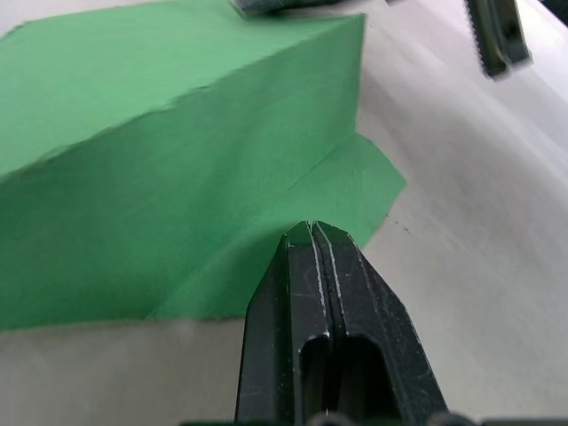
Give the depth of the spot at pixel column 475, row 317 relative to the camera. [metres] Approximately 0.108 m
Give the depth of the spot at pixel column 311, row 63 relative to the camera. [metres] Approximately 0.098 m
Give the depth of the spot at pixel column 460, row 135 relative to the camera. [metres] Approximately 0.164 m
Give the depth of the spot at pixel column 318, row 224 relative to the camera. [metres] Approximately 0.087 m
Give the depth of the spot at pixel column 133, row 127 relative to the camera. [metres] Approximately 0.061 m
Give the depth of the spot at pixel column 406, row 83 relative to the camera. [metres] Approximately 0.168 m
